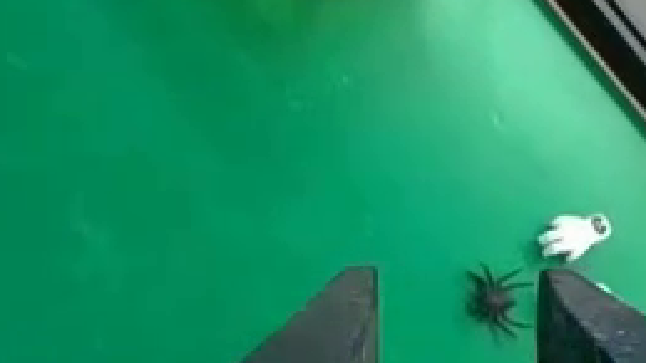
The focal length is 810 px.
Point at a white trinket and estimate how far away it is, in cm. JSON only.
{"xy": [577, 239], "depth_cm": 35.6}
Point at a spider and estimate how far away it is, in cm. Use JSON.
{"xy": [493, 294], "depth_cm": 33.6}
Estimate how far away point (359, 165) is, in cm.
33.3
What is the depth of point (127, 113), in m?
0.297
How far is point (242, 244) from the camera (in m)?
0.297
